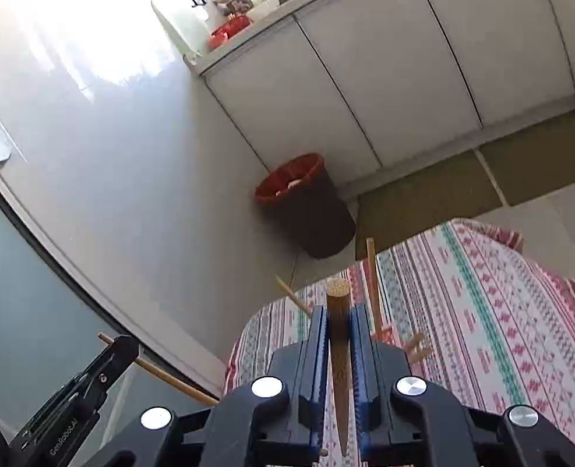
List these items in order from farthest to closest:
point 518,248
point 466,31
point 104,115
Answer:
point 466,31 > point 104,115 > point 518,248

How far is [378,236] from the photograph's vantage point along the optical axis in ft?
3.796

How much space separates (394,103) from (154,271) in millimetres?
905

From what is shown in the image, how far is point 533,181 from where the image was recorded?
0.883 m

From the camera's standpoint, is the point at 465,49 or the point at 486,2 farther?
the point at 465,49

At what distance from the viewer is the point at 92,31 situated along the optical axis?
2.552ft

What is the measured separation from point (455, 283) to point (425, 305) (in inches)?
2.34

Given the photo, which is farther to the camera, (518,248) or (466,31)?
(466,31)

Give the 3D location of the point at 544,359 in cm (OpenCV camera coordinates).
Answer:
(30.4, 15.7, 33.1)

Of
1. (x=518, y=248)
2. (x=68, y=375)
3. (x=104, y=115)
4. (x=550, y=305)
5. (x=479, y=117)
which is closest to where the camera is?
(x=550, y=305)

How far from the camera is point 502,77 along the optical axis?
957mm

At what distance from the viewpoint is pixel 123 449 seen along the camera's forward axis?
58 millimetres

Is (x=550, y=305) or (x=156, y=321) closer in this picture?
(x=550, y=305)

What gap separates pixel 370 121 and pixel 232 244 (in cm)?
62.3

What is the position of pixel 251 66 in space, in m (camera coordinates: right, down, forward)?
(-0.138, -0.566, 1.133)

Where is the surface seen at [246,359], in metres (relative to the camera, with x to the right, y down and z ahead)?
(-0.086, 0.245, 0.672)

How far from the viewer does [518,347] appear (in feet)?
1.206

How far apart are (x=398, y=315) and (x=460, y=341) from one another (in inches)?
4.71

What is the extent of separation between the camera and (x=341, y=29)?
39.03 inches

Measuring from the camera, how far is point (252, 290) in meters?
1.057

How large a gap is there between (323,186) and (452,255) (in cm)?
62.6

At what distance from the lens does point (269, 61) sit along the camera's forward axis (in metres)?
1.108

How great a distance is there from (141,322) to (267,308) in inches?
10.95
